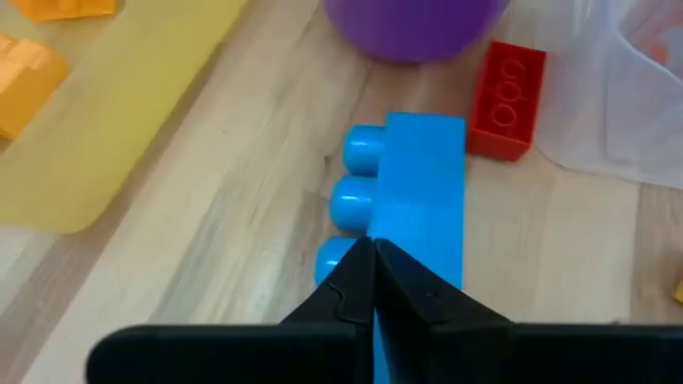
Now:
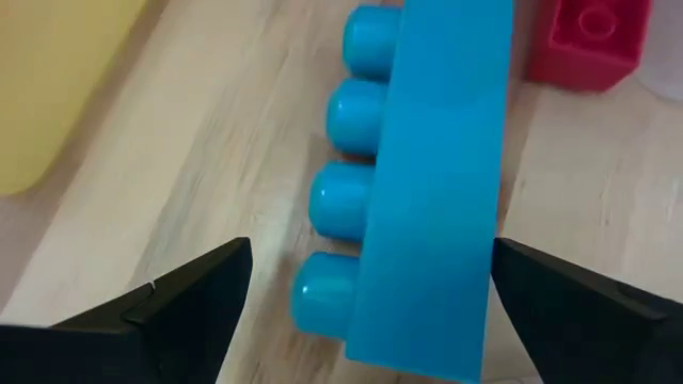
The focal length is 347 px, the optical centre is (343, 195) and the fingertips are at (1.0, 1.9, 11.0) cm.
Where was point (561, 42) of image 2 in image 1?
[482, 129]
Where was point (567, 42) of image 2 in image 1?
[485, 129]
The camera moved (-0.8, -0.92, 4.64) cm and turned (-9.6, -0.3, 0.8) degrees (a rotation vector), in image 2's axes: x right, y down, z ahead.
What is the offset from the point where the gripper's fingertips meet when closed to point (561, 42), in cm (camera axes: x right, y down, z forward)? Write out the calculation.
Same point in image 1: (482, 129)
Lens distortion: small
Corrected for the turn = (482, 129) rotated by (9.6, 0.3, -0.8) degrees = (490, 64)
Parallax in x = 490 - 561 = -71 px
Pixels from centre = 490 - 343 = 147 px
Depth = (focal length * move right - pixels from centre * move ahead) / parallax = (347 * (-0.8) - 147 * 4.64) / (-71) = (-277.6 - 682.08) / (-71) = -959.68 / (-71) = 13.5 cm
Right of the camera ≈ 8.6 cm
Down from the camera ≈ -6.1 cm
Offset = (right, down, depth) - fingertips = (8.6, -6.1, 13.5) - (1.0, 1.9, 11.0) = (7.6, -8.0, 2.5) cm
Is that point where the fingertips would close? no
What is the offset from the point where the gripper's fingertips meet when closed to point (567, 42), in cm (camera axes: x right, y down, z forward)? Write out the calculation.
Same point in image 1: (485, 129)
Lens distortion: small
Corrected for the turn = (485, 129) rotated by (9.6, 0.3, -0.8) degrees = (493, 64)
Parallax in x = 493 - 567 = -74 px
Pixels from centre = 493 - 343 = 150 px
Depth = (focal length * move right - pixels from centre * move ahead) / parallax = (347 * (-0.8) - 150 * 4.64) / (-74) = (-277.6 - 696) / (-74) = -973.6 / (-74) = 13.2 cm
Right of the camera = (x - centre x) * depth / focal length = (567 - 343) * 13.2 / 347 = 8.5 cm
Down from the camera = (y - centre y) * depth / focal length = (42 - 195) * 13.2 / 347 = -5.8 cm
Offset = (right, down, depth) - fingertips = (8.5, -5.8, 13.2) - (1.0, 1.9, 11.0) = (7.5, -7.7, 2.2) cm
Is that point where the fingertips would close? no
